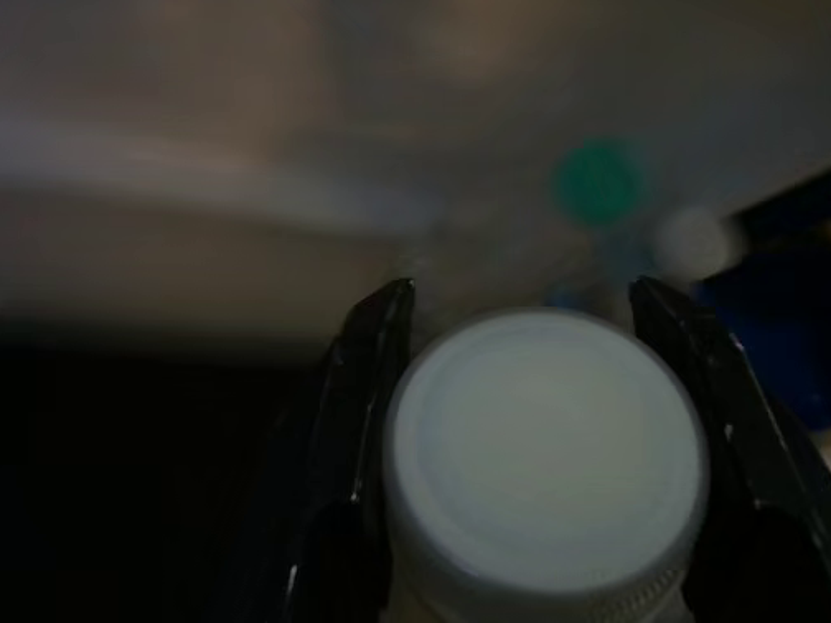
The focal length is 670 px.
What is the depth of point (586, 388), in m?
0.076
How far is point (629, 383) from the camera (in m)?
0.076
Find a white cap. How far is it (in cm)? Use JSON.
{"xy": [546, 449], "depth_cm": 7.0}
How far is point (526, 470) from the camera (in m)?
0.069
